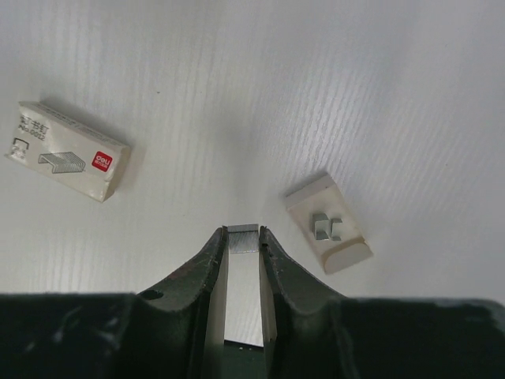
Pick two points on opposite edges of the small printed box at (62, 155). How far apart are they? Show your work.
Real size: about 3.2 cm
Edge pixels: (52, 178), (78, 122)
Size in pixels = sqrt((78 - 52)^2 + (178 - 122)^2) = 62 px
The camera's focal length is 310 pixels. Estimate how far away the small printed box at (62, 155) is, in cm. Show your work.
Distance from the camera = focal length * real size / size in pixels = 310 * 3.2 / 62 = 16.0 cm
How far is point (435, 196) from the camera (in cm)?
17.9
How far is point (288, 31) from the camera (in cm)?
14.8
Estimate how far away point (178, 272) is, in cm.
9.1
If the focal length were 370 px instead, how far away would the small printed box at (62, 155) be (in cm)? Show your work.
Distance from the camera = focal length * real size / size in pixels = 370 * 3.2 / 62 = 19.1 cm
